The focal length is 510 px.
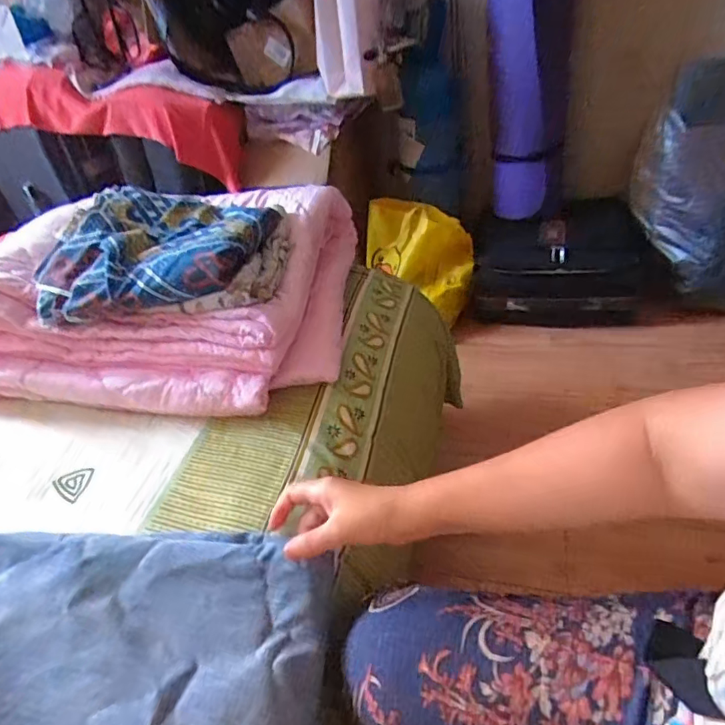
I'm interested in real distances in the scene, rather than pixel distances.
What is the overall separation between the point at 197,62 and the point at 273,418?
107.0 centimetres

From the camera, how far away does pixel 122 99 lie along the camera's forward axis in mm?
1207

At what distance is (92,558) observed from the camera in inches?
18.68

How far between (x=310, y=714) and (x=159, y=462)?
336 mm

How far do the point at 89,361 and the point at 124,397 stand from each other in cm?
7.9

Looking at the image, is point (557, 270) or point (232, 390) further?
point (557, 270)

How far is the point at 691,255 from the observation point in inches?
51.22

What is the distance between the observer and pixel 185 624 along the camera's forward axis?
0.445 metres

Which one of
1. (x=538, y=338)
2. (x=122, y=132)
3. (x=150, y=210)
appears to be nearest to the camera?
(x=150, y=210)

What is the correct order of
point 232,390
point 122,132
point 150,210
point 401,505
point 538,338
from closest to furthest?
1. point 401,505
2. point 232,390
3. point 150,210
4. point 122,132
5. point 538,338

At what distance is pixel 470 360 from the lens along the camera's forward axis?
4.556 feet

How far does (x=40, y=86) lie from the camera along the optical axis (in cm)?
128.7

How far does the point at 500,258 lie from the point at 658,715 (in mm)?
1169

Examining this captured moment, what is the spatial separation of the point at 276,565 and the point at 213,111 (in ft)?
3.881

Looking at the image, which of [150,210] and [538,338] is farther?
[538,338]

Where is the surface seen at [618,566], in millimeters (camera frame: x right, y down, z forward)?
(449, 359, 895)

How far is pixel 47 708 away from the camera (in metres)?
0.394

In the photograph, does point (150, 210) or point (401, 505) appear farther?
point (150, 210)

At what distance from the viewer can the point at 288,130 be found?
1283 millimetres

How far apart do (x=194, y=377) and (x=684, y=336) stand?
1.284m

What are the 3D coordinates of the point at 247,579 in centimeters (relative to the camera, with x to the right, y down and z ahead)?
(-10.7, 20.1, 47.2)

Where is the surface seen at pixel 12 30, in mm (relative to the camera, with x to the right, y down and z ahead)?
(-893, -847, 1297)

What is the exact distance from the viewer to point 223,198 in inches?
34.98
